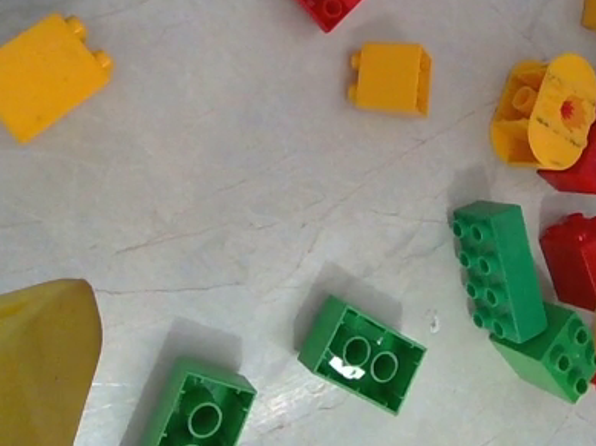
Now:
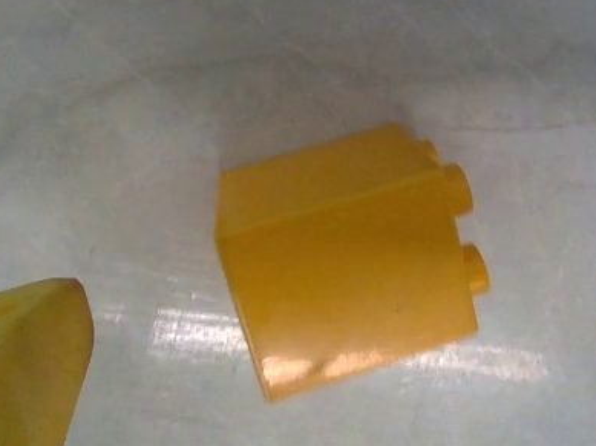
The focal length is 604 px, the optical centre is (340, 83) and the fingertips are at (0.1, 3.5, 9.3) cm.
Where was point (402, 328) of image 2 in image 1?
[72, 89]
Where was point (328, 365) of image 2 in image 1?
[42, 115]
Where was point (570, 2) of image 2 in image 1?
out of view
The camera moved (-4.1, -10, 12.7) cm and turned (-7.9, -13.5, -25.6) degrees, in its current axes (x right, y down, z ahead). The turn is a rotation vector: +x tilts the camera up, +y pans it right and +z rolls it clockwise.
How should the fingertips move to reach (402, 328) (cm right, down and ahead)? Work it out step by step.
In image 1: (72, 89)
Lens distortion: small
Corrected for the turn = (72, 89) rotated by (7.9, 13.5, 25.6) degrees = (261, -71)
Disparity in y = -71 − 328 = -399 px
Pixels from centre = -71 − 83 = -154 px
Depth = (focal length × move down − pixels from centre × move ahead) / disparity = (604 × (-10) − (-154) × 12.7) / (-399) = (-6040 − (-1955.8)) / (-399) = -4084.2 / (-399) = 10.2 cm
Right of the camera = (x − centre x) × depth / focal length = (402 − 340) × 10.2 / 604 = 1.0 cm
Down from the camera = (y − centre y) × depth / focal length = (328 − 83) × 10.2 / 604 = 4.1 cm
From the fingertips = (right, down, depth) − fingertips = (1.0, 4.1, 10.2) − (0.1, 3.5, 9.3) = (0.9, 0.6, 0.9) cm
Between the fingers? maybe
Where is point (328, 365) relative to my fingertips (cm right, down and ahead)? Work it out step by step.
In image 1: (42, 115)
Lens distortion: small
Corrected for the turn = (42, 115) rotated by (7.9, 13.5, 25.6) degrees = (228, -59)
Disparity in y = -59 − 365 = -424 px
Pixels from centre = -59 − 83 = -142 px
Depth = (focal length × move down − pixels from centre × move ahead) / disparity = (604 × (-10) − (-142) × 12.7) / (-424) = (-6040 − (-1803.4)) / (-424) = -4236.6 / (-424) = 10.0 cm
Right of the camera = (x − centre x) × depth / focal length = (328 − 340) × 10.0 / 604 = -0.2 cm
Down from the camera = (y − centre y) × depth / focal length = (365 − 83) × 10.0 / 604 = 4.7 cm
From the fingertips = (right, down, depth) − fingertips = (-0.2, 4.7, 10.0) − (0.1, 3.5, 9.3) = (-0.3, 1.2, 0.7) cm
Between the fingers? maybe
